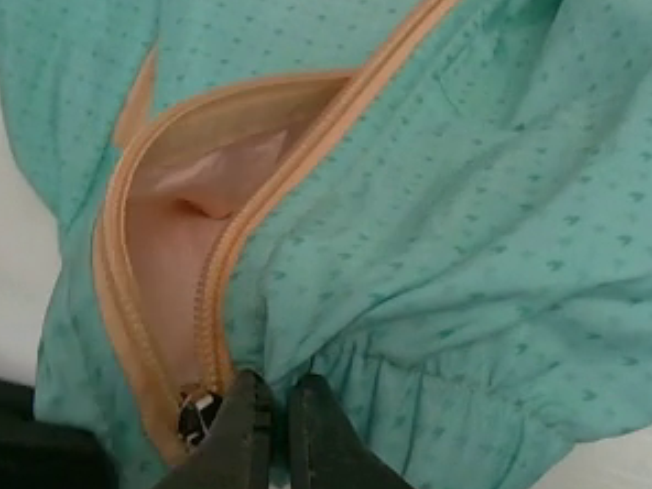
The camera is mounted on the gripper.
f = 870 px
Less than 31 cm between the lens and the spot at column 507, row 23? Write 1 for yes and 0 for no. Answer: 1
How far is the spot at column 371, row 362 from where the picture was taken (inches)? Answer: approx. 6.1 in
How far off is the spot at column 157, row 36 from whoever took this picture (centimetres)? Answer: approx. 28.9 cm
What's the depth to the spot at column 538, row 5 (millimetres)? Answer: approx. 236 mm
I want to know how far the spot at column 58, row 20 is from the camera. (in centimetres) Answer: approx. 30.4 cm
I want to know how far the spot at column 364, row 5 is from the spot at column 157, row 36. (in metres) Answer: approx. 0.070 m
